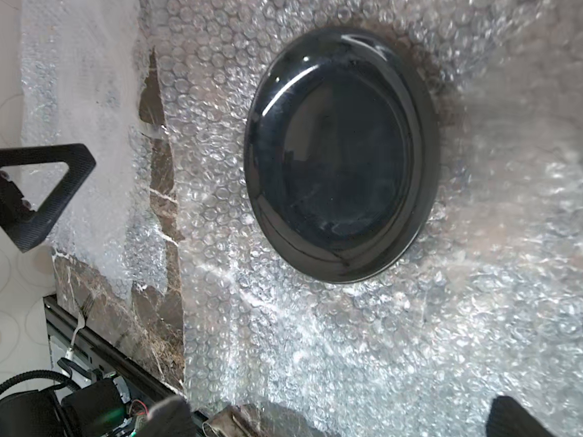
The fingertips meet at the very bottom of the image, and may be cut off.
Distance from the fingertips to the black plate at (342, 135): 6.7 inches.
